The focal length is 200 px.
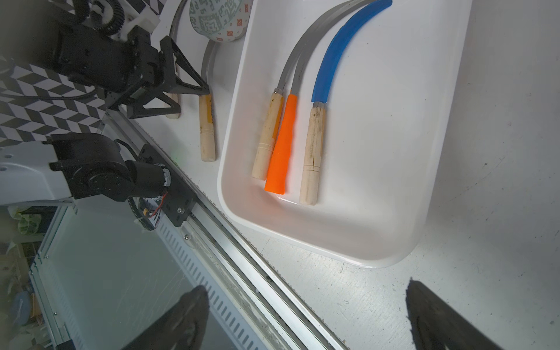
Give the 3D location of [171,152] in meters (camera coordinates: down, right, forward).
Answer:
(-0.054, -0.237, 0.395)

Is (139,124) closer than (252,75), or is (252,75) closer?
(252,75)

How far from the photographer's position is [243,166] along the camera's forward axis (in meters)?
0.29

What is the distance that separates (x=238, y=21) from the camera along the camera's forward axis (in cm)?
32.3

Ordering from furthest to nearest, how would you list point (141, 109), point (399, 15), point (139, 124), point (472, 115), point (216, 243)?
point (139, 124), point (216, 243), point (141, 109), point (399, 15), point (472, 115)

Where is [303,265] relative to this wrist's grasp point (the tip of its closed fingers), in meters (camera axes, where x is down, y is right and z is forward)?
(0.059, 0.015, 0.181)

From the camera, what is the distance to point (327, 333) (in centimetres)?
25.5

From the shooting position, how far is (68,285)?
48.3cm

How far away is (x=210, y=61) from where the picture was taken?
37.9 centimetres

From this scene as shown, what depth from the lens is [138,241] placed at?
407mm

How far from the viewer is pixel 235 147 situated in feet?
0.91

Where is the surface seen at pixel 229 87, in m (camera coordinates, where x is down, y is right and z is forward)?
(-0.159, -0.107, 0.354)

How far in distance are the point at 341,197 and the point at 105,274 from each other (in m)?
0.54

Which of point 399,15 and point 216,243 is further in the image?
point 216,243

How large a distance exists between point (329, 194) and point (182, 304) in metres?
0.21

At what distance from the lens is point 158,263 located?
0.38 metres

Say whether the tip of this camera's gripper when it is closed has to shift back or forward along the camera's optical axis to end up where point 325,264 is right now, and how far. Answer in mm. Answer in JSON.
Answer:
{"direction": "forward", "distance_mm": 170}

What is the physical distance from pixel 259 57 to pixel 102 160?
259 mm

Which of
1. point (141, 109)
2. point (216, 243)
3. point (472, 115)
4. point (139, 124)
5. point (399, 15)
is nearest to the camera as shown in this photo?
point (472, 115)

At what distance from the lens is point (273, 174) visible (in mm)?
285

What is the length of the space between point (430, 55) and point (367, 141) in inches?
4.55

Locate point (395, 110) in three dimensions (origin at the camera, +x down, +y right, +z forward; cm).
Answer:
(-8.2, 13.4, 24.6)

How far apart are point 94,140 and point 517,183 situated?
531mm

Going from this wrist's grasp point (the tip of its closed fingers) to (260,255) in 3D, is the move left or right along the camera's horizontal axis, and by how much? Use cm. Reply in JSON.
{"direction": "left", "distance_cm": 4.8}

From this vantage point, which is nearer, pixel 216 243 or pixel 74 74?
pixel 74 74

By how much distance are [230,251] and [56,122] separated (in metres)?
0.51

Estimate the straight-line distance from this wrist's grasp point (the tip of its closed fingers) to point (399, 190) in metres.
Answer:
0.19
